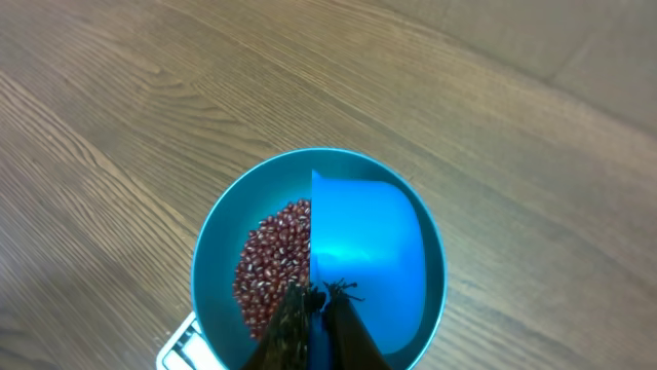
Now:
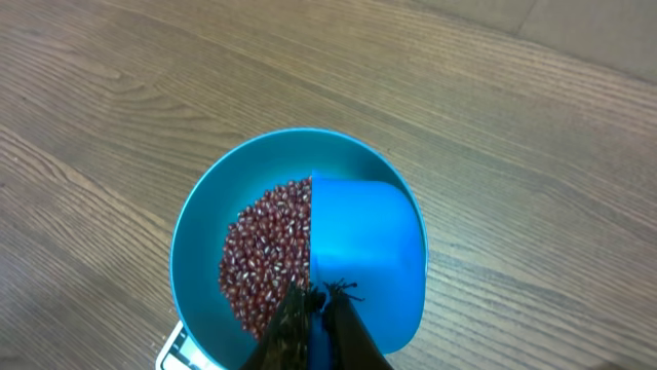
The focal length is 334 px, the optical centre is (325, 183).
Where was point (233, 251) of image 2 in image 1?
[251, 258]
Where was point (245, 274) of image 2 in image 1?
[260, 283]
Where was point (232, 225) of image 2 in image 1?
[253, 232]
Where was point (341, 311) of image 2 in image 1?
on the gripper
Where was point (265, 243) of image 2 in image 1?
[283, 254]
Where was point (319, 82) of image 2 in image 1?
[351, 103]
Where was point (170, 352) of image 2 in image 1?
[174, 348]
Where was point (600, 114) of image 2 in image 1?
[624, 172]
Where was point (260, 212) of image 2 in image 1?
[281, 223]
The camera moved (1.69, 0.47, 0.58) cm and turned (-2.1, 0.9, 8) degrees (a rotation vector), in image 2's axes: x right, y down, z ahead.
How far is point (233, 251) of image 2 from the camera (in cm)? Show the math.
Match in image 1: (251, 258)
Lens distortion: small
Corrected for the turn = (251, 258) rotated by (2.1, -0.9, -8) degrees = (256, 255)
Parallax in x = 256 - 233 = 23 px
Pixels from centre = 256 - 325 = -69 px
Depth = (focal length × move right - pixels from centre × move ahead) / parallax = (334 × 1.69 - (-69) × 0.58) / 23 = (564.46 - (-40.02)) / 23 = 604.48 / 23 = 26.3 cm
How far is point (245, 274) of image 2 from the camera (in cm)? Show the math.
Match in image 1: (260, 283)
Lens distortion: small
Corrected for the turn = (260, 283) rotated by (2.1, -0.9, -8) degrees = (269, 278)
Parallax in x = 269 - 245 = 24 px
Pixels from centre = 269 - 325 = -56 px
Depth = (focal length × move right - pixels from centre × move ahead) / parallax = (334 × 1.69 - (-56) × 0.58) / 24 = (564.46 - (-32.48)) / 24 = 596.94 / 24 = 24.9 cm
